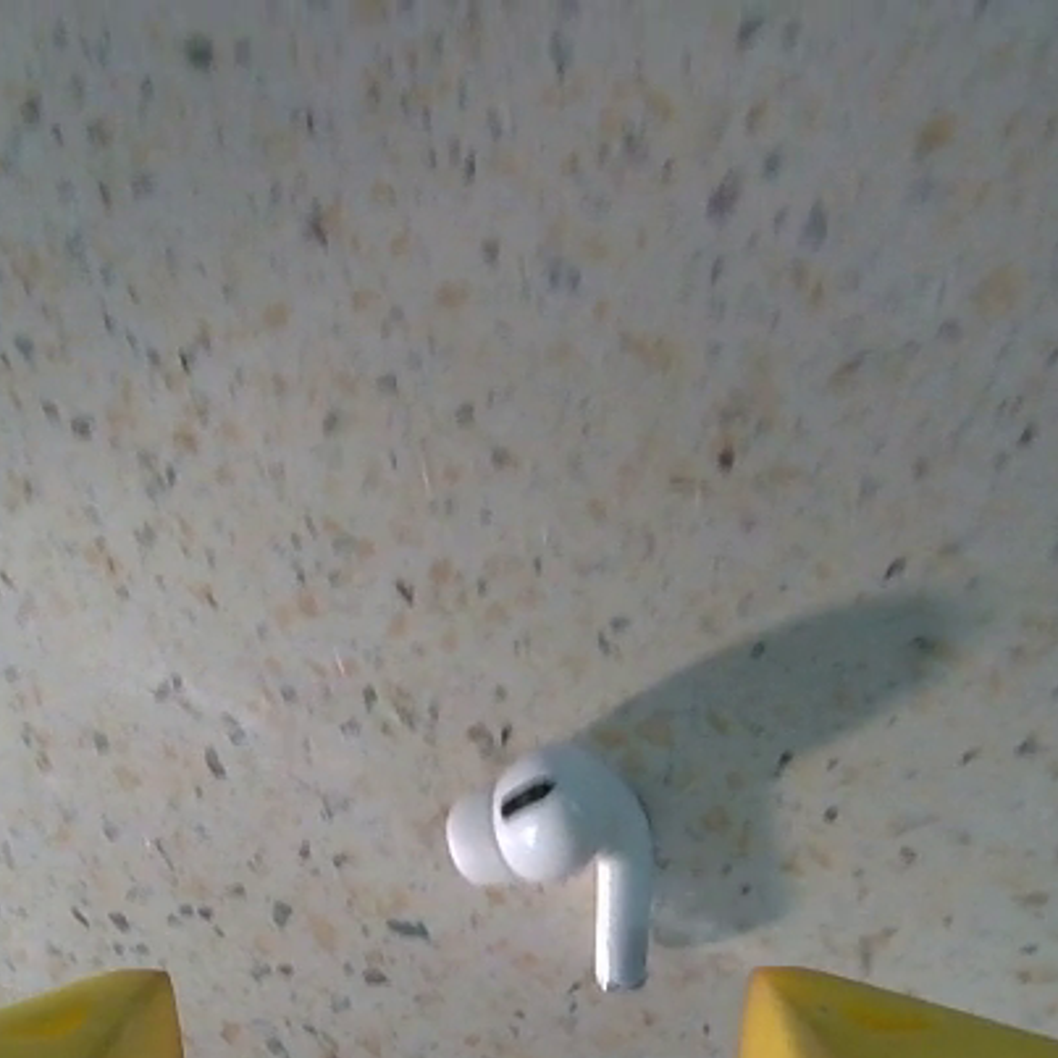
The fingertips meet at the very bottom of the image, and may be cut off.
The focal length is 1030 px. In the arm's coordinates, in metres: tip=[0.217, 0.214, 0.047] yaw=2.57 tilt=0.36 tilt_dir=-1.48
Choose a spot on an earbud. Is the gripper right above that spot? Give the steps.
Earbud: at (557, 812)
Where the gripper would land: (510, 893)
Error right in the picture ≈ 0.006 m
Error up in the picture ≈ 0.011 m
Picture right, in the arm's axes = (cos(yaw), sin(yaw)) = (cos(2.57), sin(2.57)) = (-0.841, 0.541)
Picture up, in the arm's axes = (-sin(yaw), cos(yaw)) = (-0.541, -0.841)
Move = error right * picture right + error up * picture up = 0.006 * (-0.841, 0.541) + 0.011 * (-0.541, -0.841) = (-0.011, -0.006) m
New position = tip + move = (0.217, 0.214) + (-0.011, -0.006) = (0.206, 0.208) m
Length of the move = sqrt((-0.011)^2 + (-0.006)^2) = 0.013 m
Lined up (within 0.02 m)? 0.013 < 0.02, so yes
